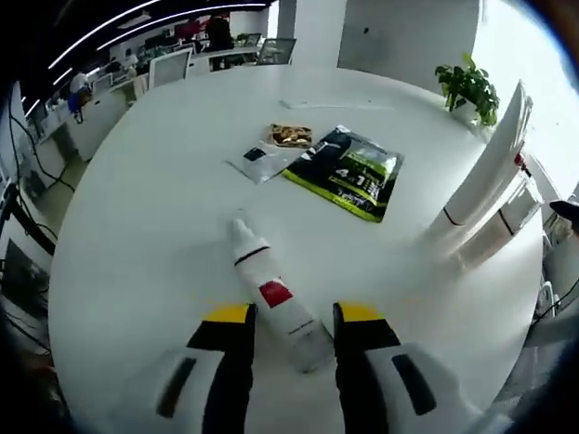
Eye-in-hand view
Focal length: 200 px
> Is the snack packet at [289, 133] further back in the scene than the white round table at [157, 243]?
Yep.
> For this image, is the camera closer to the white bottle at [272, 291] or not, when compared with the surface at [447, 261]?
Yep.
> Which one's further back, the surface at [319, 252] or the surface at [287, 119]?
The surface at [287, 119] is more distant.
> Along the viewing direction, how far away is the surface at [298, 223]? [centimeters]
Close to 17.4 cm.
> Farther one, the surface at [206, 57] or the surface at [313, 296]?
Probably the surface at [206, 57].
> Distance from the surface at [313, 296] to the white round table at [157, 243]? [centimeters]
Close to 14.7 cm.
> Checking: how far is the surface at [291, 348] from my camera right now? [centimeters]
Somewhere near 9.3 cm.
